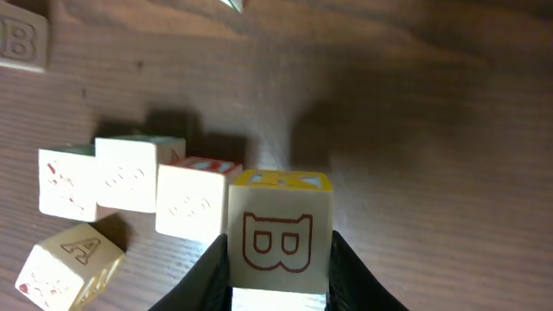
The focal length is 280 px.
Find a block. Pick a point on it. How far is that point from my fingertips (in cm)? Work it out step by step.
Where the fingertips would meet: pixel (273, 257), depth ≈ 9.5 cm
Block: pixel (279, 199), depth ≈ 8.1 cm
Forward = object depth - fingertip depth = 8.1 - 9.5 = -1.4 cm
Right of the fingertips ≈ 0.2 cm
Down from the fingertips ≈ -2.2 cm
Total distance = √(forward² + right² + down²) = √((-1.4)² + 0.2² + (-2.2)²) = 2.6 cm
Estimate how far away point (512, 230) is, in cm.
12.4
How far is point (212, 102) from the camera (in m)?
0.14
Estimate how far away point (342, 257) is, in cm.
7.5
